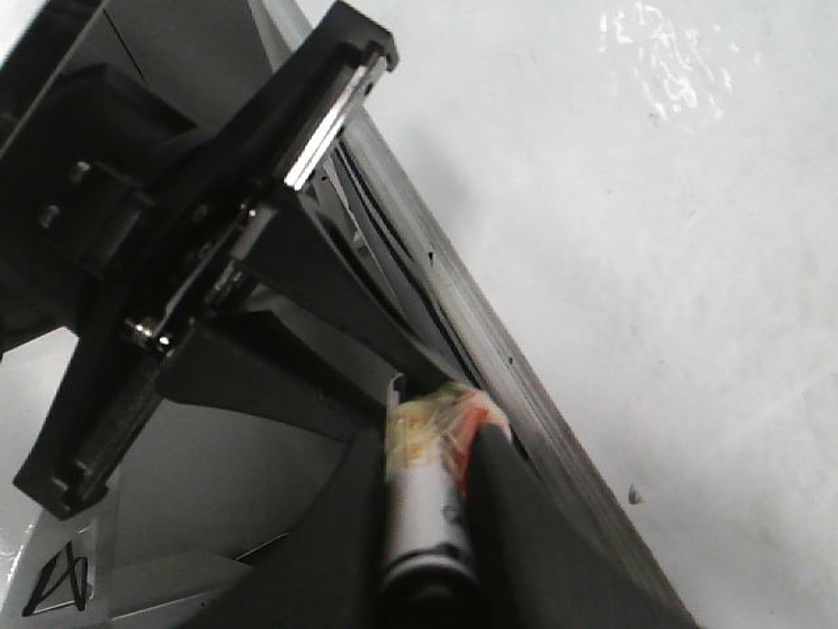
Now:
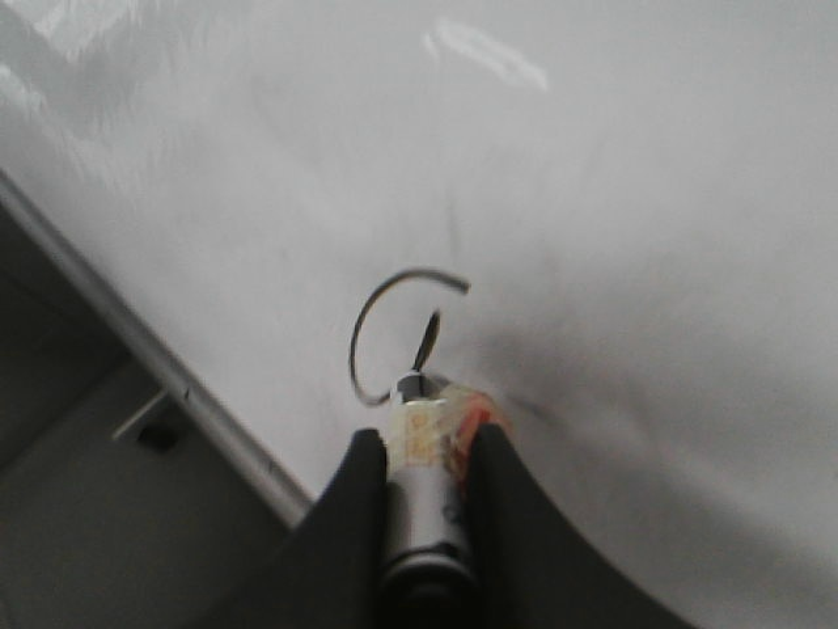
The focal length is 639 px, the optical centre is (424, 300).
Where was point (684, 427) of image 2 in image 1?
out of view
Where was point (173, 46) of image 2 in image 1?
out of view
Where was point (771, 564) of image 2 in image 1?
out of view
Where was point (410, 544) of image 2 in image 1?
moved
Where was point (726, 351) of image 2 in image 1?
out of view
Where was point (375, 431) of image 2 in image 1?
on the gripper
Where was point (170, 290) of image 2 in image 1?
[483, 168]
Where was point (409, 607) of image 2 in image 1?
on the gripper
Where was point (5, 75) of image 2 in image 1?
out of view
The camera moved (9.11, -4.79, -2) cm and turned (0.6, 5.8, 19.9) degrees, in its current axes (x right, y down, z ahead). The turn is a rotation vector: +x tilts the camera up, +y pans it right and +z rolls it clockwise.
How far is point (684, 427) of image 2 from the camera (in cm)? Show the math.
In image 1: out of view, so can't triangulate
Estimated depth ≈ 15.9 cm
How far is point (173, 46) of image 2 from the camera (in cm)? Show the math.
In image 1: out of view, so can't triangulate
Estimated depth ≈ 24.8 cm
